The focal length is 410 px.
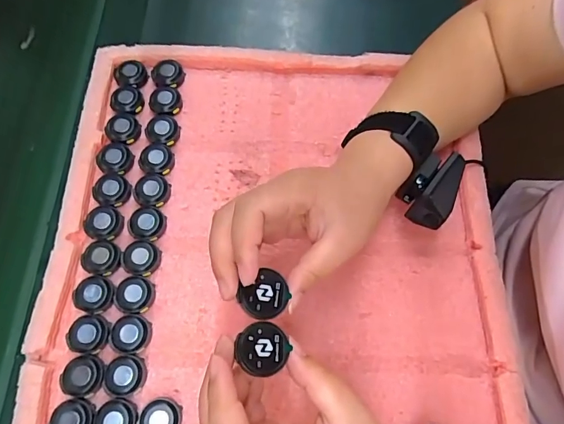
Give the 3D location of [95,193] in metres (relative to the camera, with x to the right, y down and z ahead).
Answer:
(-0.165, -0.016, 0.364)

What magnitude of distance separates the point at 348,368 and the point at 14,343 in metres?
0.295

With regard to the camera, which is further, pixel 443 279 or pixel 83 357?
pixel 443 279

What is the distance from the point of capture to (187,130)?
0.400 meters

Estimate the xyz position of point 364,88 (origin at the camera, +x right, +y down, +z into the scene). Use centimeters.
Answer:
(8.5, -12.7, 42.4)

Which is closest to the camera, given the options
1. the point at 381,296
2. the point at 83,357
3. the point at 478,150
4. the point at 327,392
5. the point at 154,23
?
the point at 327,392

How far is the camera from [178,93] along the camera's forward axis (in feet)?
1.316

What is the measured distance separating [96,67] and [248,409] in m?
0.351

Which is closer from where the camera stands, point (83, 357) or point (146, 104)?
point (83, 357)

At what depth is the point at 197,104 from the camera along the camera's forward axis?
0.411 meters

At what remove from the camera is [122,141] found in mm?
382

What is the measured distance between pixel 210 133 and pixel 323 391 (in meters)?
0.264

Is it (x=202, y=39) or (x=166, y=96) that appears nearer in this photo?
(x=166, y=96)

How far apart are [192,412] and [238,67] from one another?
32.0 cm

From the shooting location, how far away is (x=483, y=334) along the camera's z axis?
34.0 cm

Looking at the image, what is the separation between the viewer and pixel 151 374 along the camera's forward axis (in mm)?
322

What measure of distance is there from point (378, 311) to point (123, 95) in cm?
30.7

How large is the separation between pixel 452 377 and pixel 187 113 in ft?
1.087

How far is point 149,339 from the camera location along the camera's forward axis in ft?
1.069

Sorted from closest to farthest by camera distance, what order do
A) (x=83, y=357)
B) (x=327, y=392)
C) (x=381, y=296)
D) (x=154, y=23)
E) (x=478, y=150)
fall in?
1. (x=327, y=392)
2. (x=83, y=357)
3. (x=381, y=296)
4. (x=478, y=150)
5. (x=154, y=23)

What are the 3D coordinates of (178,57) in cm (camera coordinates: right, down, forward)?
(-10.4, -15.6, 41.8)

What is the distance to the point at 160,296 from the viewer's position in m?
0.343

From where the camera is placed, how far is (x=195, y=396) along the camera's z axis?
31.7 cm
